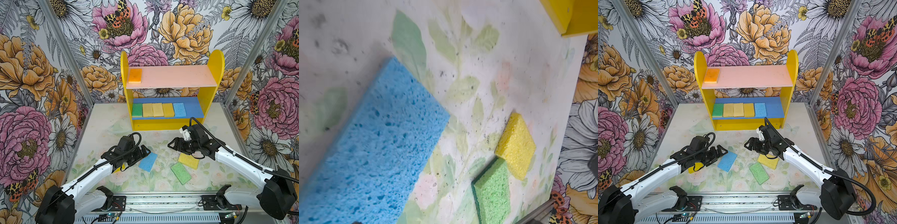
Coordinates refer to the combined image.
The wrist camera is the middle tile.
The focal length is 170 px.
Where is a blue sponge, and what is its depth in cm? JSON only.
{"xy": [373, 152], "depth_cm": 13.2}
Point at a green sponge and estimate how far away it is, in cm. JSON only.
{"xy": [492, 196], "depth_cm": 26.6}
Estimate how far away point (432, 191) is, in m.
0.20
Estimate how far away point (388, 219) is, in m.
0.15
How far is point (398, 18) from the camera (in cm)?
13.8
